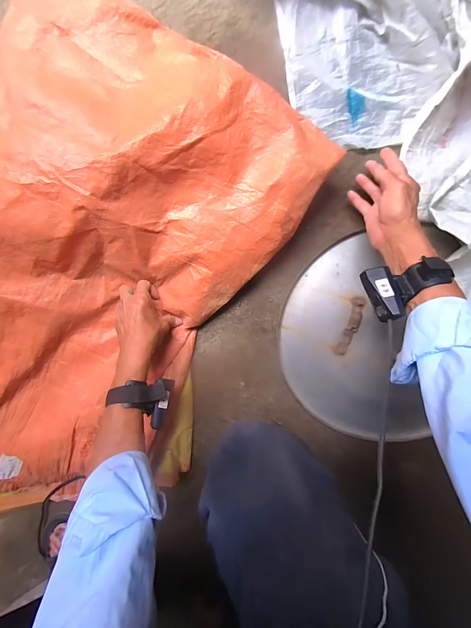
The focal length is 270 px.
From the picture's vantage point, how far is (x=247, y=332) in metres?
0.55

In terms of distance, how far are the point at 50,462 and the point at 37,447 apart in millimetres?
37

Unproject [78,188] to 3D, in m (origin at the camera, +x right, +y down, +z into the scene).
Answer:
(-0.221, -0.177, 0.334)

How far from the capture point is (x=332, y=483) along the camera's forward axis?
0.30 m

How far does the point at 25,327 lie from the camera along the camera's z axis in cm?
42.6

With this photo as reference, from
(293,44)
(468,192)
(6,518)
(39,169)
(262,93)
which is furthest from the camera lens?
(6,518)

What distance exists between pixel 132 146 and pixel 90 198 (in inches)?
3.64

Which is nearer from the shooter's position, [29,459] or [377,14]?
[377,14]

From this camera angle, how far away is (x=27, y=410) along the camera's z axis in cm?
50.1

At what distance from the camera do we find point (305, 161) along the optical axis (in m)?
0.39

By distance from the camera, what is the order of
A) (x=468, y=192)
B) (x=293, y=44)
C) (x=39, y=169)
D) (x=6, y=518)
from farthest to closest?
(x=6, y=518) → (x=468, y=192) → (x=293, y=44) → (x=39, y=169)

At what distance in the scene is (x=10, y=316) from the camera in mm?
406

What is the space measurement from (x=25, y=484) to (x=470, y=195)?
39.02 inches

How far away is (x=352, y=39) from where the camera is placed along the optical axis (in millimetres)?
419

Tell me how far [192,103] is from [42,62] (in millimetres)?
217

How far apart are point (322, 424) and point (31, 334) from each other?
596 millimetres

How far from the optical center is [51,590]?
0.25 meters

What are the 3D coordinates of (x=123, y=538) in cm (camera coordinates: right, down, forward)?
(-11.7, 22.0, 29.1)

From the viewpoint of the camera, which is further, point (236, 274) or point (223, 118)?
point (236, 274)

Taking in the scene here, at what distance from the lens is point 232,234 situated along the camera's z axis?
0.43 metres

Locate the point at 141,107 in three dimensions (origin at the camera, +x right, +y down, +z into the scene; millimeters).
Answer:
(-139, -304, 344)

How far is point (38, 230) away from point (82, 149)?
13.2 cm

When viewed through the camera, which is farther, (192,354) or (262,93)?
(192,354)
